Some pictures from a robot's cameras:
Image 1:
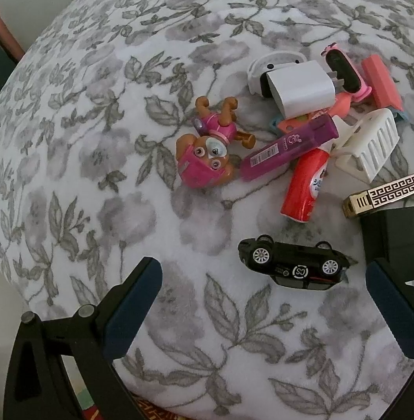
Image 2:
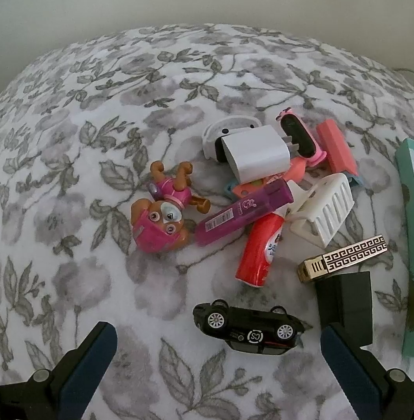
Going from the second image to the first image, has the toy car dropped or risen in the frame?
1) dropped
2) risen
2) risen
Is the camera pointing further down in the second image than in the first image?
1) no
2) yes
1) no
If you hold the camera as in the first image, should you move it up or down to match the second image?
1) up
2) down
1) up
